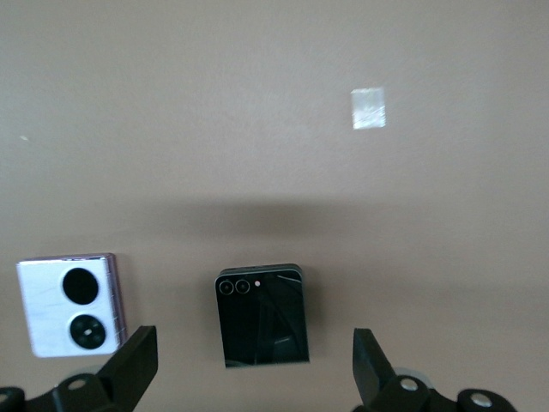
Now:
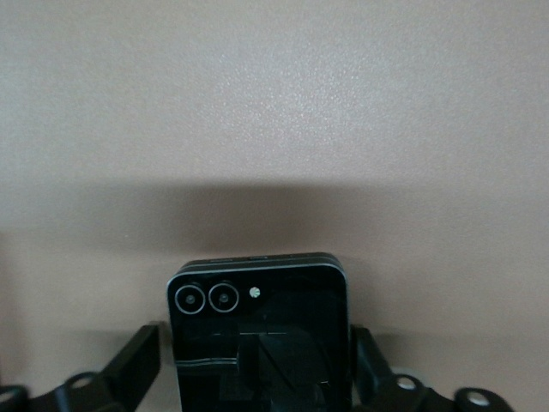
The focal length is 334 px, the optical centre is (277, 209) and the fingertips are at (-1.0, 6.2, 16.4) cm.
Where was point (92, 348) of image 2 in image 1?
[173, 293]
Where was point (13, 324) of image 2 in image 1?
[133, 284]
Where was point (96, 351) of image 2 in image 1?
[175, 295]
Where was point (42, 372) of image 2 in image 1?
[147, 309]
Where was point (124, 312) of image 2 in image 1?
[189, 271]
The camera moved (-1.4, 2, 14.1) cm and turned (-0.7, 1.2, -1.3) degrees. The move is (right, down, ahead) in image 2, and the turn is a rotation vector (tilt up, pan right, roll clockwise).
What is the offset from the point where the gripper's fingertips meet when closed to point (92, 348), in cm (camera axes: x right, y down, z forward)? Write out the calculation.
In image 1: (173, 293)
Lens distortion: small
With the camera's turn undone = (173, 293) rotated by (0.7, -1.2, 1.3) degrees = (164, 287)
Shift in x = 164 - 92 = 72 px
Pixels from centre = 164 - 277 = -113 px
Depth = (focal length * move right - pixels from centre * move ahead) / shift = (334 * (-1.4) - (-113) * 14.1) / 72 = (-467.6 - (-1593.3)) / 72 = 1125.7 / 72 = 15.6 cm
Right of the camera ~ -8.8 cm
Down from the camera ~ 6.5 cm
From the fingertips = (right, down, depth) - fingertips = (-8.8, 6.5, 15.6) - (-1.0, 6.2, 16.4) = (-7.8, 0.3, -0.8) cm
Is that point where the fingertips would close? no
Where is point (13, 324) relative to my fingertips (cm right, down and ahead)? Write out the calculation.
In image 1: (133, 284)
Lens distortion: small
With the camera's turn undone = (133, 284) rotated by (0.7, -1.2, 1.3) degrees = (123, 277)
Shift in x = 123 - 13 = 110 px
Pixels from centre = 123 - 277 = -154 px
Depth = (focal length * move right - pixels from centre * move ahead) / shift = (334 * (-1.4) - (-154) * 14.1) / 110 = (-467.6 - (-2171.4)) / 110 = 1703.8 / 110 = 15.5 cm
Right of the camera ~ -12.4 cm
Down from the camera ~ 5.4 cm
From the fingertips = (right, down, depth) - fingertips = (-12.4, 5.4, 15.5) - (-1.0, 6.2, 16.4) = (-11.4, -0.8, -0.9) cm
Is that point where the fingertips would close? no
